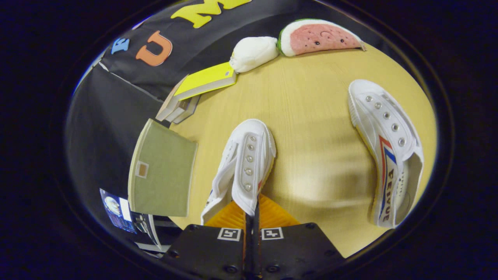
how far apart the olive-green storage box located at 163,173 and the white plush located at 253,52
Measure in cm. Estimated: 46.7 cm.
So which is further, the yellow-covered book located at 206,79 or the pale wooden bench located at 311,117? The yellow-covered book is further away.
Find the distance between the olive-green storage box located at 163,173 and the camera. Measure in cm. Its depth is about 24.4 cm.
I'd like the distance from the camera to the surface at 207,70. Measure in cm. Looks like 43.0 cm.
